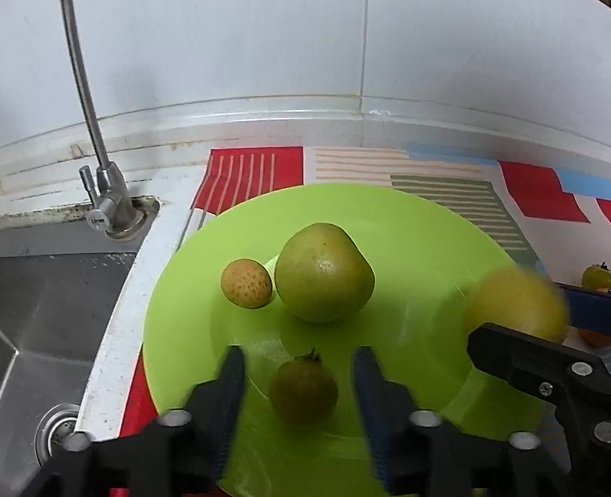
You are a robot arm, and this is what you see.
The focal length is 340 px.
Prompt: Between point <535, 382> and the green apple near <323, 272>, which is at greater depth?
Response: It's the green apple near <323, 272>.

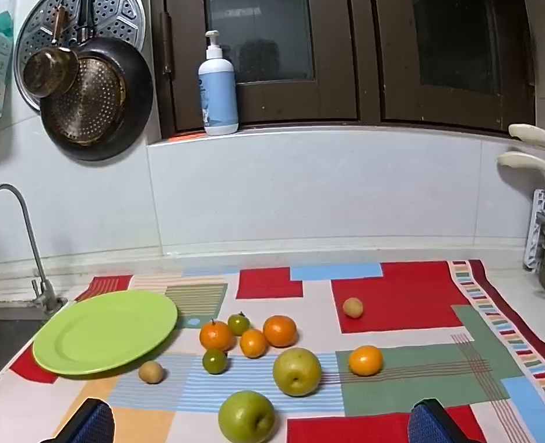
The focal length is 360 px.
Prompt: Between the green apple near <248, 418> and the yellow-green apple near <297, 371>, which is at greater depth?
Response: It's the yellow-green apple.

